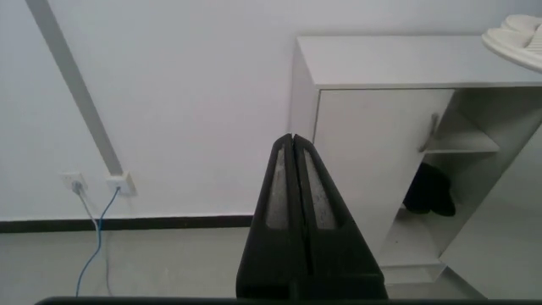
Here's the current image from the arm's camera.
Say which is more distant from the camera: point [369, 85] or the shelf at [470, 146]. the shelf at [470, 146]
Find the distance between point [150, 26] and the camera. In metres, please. about 0.641 m
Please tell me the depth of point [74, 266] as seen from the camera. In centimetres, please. about 101.2 cm
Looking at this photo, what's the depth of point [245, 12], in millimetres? about 633 mm
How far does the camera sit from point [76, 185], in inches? about 37.4 in
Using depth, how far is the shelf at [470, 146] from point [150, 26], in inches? about 32.1 in
